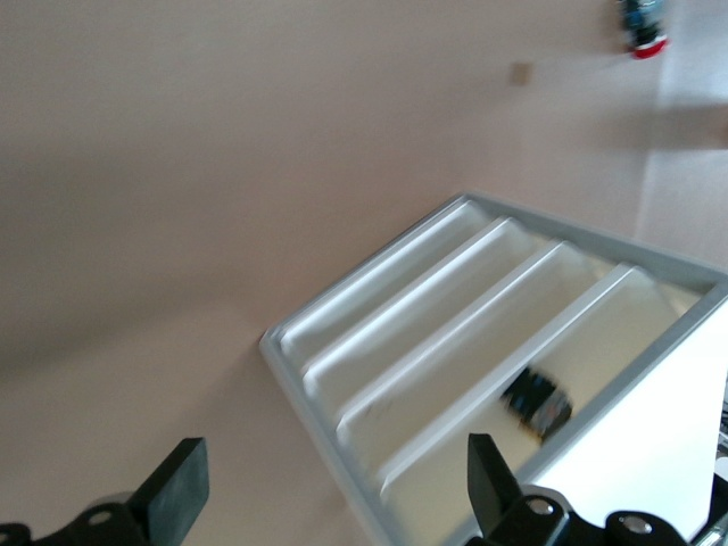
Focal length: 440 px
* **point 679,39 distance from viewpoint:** 606 mm
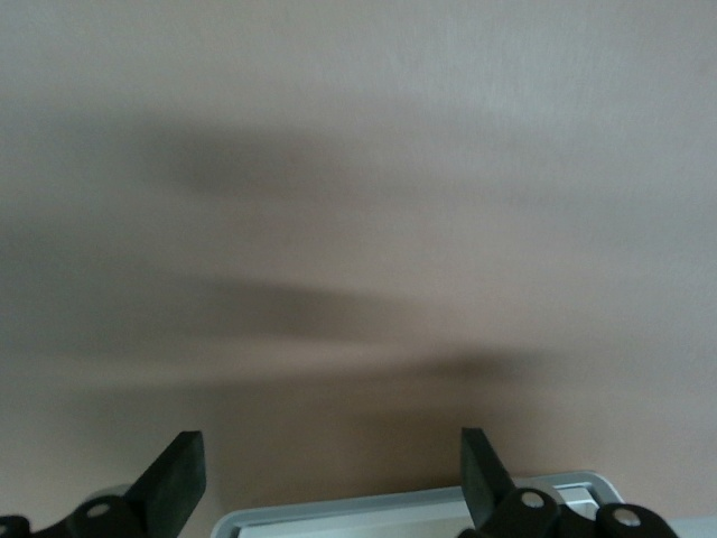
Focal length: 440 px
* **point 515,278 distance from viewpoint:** 261 mm
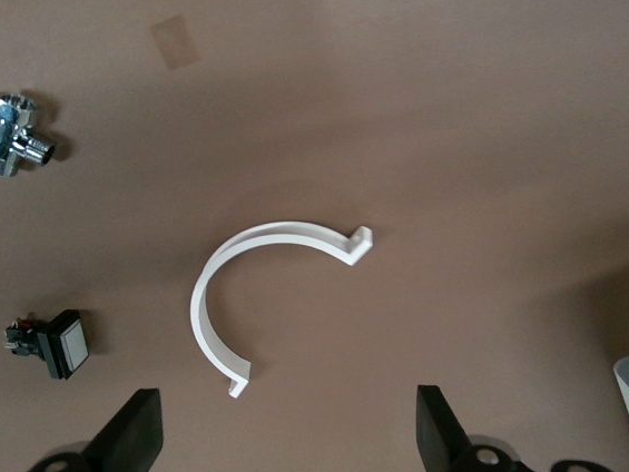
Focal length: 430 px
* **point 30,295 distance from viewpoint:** 368 mm
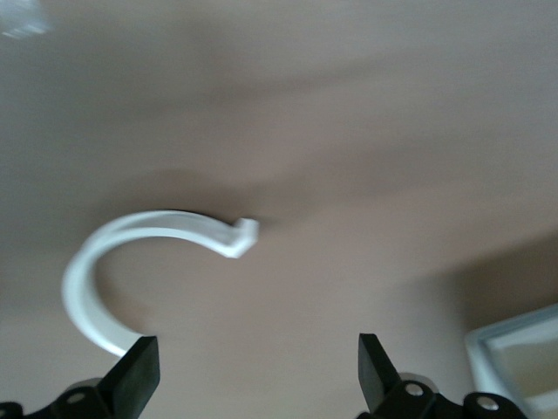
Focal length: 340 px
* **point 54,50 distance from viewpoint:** 196 mm
